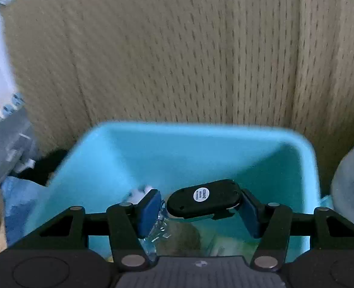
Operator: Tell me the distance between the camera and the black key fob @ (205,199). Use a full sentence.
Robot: The distance between the lens and the black key fob @ (205,199) is 12.6 centimetres.
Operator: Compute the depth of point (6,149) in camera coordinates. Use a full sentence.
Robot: The camera is separated from point (6,149) by 36.9 centimetres.
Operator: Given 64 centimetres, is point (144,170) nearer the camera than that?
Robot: Yes.
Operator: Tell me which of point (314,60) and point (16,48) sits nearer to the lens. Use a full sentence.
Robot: In this photo, of point (314,60) and point (16,48), the one closer to the camera is point (314,60).
